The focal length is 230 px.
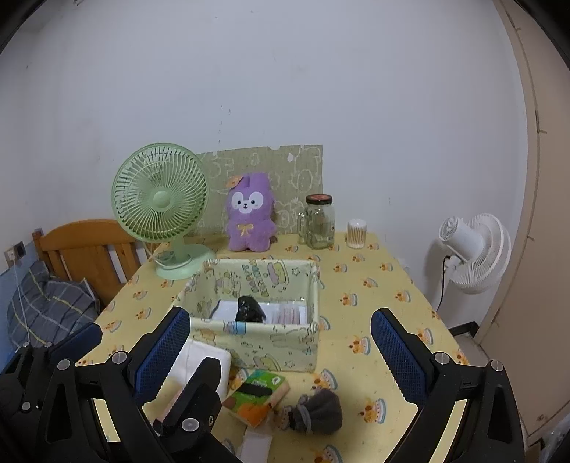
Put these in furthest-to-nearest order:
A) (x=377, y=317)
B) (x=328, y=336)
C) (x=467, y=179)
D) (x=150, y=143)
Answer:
(x=467, y=179)
(x=150, y=143)
(x=328, y=336)
(x=377, y=317)

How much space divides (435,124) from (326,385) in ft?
2.719

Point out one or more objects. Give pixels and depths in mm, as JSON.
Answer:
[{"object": "printed fabric storage box", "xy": [260, 343], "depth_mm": 251}, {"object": "pink pack", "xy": [291, 313], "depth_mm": 364}, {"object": "folded white towel", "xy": [219, 354], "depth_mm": 235}, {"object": "green tissue pack", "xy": [258, 397], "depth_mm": 202}, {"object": "rolled grey sock", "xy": [317, 411], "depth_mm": 184}]

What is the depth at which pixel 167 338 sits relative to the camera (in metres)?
0.081

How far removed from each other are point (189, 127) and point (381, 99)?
1.983 feet

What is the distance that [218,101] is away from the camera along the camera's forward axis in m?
0.581

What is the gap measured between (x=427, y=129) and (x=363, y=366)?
746mm

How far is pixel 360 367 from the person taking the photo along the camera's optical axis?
270 millimetres

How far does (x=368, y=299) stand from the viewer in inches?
16.23

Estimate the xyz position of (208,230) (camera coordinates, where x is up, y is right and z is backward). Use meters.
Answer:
(0.005, -0.257, -0.732)

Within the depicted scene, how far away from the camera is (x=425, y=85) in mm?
549

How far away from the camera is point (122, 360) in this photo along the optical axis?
5.9 centimetres

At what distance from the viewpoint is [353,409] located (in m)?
0.207

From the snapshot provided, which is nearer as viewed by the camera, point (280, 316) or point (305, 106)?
point (280, 316)

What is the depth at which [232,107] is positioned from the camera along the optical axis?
0.591 meters

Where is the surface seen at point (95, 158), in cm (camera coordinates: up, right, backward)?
(29.6, -71.9, -60.7)

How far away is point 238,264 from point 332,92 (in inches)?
22.19

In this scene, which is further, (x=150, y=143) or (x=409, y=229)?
(x=409, y=229)
